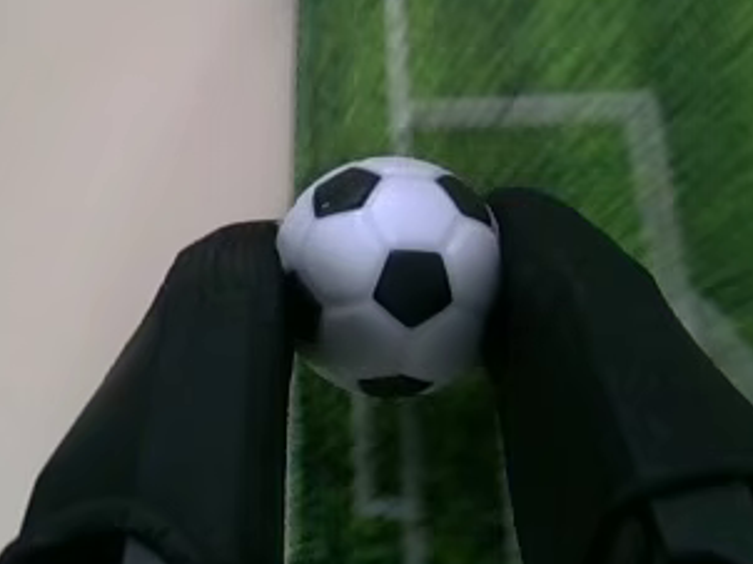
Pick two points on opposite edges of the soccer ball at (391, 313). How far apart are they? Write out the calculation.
Actual span ≈ 2.1 cm
Endpoints: (380, 161), (398, 397)
Span in pixels = √((398 − 380)² + (397 − 161)²) = 237 px
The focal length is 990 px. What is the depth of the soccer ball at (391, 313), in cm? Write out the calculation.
Distance from the camera = focal length × actual span / span in pixels = 990 × 2.1 / 237 = 8.8 cm
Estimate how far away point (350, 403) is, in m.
0.108
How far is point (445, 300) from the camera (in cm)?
8.5
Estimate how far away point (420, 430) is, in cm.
10.6
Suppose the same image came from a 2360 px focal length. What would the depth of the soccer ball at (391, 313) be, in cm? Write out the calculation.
Distance from the camera = focal length × actual span / span in pixels = 2360 × 2.1 / 237 = 20.9 cm
